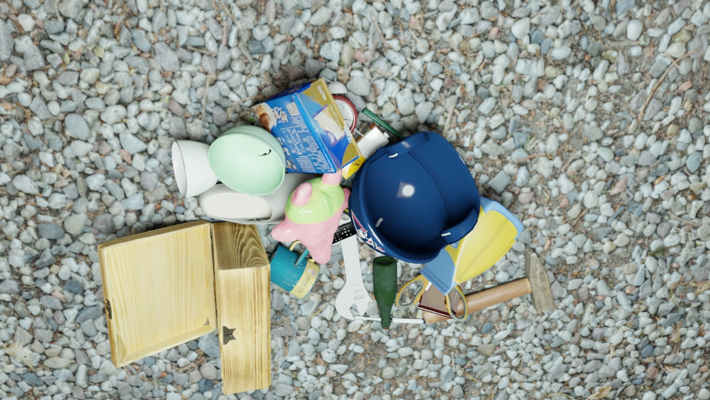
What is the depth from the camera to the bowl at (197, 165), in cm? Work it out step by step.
Opposite edges: (190, 140), (190, 197)
Actual size across the line of sight ≈ 11.3 cm
Size in the image = 197 - 140 = 57 px
Focal length ≈ 510 px
Depth = focal length * actual size / size in the image = 510 * 11.3 / 57 = 101.1 cm
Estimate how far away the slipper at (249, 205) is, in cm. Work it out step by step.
Opposite edges: (199, 194), (315, 177)
Actual size across the line of sight ≈ 24.1 cm
Size in the image = sqrt((315 - 199)^2 + (194 - 177)^2) = 117 px
Depth = focal length * actual size / size in the image = 510 * 24.1 / 117 = 105.1 cm
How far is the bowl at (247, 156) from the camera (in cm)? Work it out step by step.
Opposite edges: (208, 159), (285, 159)
Actual size across the line of sight ≈ 14.9 cm
Size in the image = 285 - 208 = 77 px
Depth = focal length * actual size / size in the image = 510 * 14.9 / 77 = 98.7 cm
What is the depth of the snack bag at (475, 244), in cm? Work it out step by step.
Opposite edges: (507, 209), (439, 290)
Actual size across the line of sight ≈ 21.8 cm
Size in the image = sqrt((507 - 439)^2 + (290 - 209)^2) = 106 px
Depth = focal length * actual size / size in the image = 510 * 21.8 / 106 = 104.9 cm
